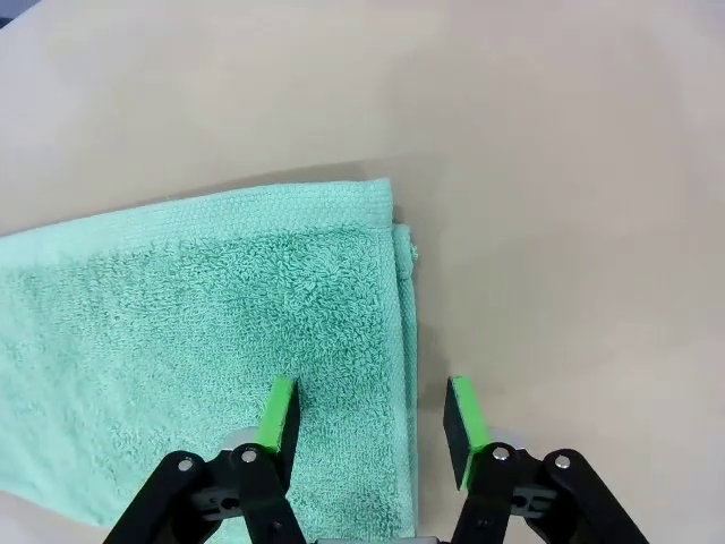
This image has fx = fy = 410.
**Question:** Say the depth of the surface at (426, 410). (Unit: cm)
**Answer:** approx. 15.9 cm

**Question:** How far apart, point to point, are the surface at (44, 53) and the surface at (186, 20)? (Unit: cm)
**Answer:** approx. 9.1 cm

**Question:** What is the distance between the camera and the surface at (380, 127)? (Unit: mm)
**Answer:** approx. 138 mm

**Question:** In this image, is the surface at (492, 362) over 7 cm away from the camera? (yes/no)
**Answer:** yes

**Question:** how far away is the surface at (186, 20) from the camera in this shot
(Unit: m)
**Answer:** approx. 0.133 m

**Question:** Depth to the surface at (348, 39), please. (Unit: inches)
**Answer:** approx. 5.2 in

